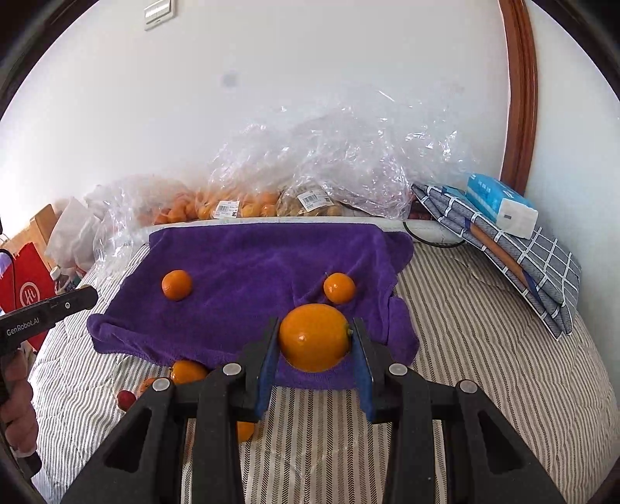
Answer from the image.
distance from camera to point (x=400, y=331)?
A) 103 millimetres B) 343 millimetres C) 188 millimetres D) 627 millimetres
C
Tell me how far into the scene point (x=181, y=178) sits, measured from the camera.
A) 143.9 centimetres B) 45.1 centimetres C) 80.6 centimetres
B
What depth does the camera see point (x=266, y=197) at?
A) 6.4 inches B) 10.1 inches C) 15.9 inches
C
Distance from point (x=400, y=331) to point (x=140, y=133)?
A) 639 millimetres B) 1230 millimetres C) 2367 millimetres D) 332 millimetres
A
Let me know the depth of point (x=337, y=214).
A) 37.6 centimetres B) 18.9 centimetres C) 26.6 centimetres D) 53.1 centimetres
A
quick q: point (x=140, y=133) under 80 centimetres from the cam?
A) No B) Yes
B
